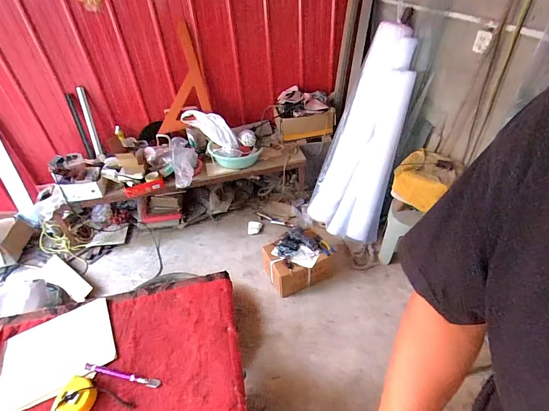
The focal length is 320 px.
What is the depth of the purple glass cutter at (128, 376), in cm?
64.0
